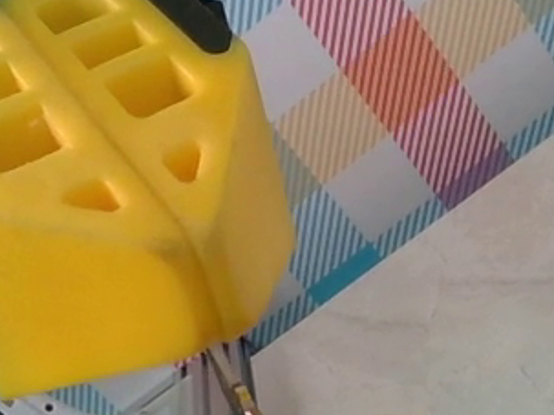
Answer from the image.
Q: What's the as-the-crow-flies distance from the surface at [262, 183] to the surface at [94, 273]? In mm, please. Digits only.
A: 26
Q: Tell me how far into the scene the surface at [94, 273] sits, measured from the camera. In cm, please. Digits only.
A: 7.8
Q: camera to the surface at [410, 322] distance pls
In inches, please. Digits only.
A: 24.3
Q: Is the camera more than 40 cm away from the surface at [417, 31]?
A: yes
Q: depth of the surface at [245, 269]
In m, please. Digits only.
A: 0.084
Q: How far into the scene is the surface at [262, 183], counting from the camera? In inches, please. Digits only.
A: 3.7
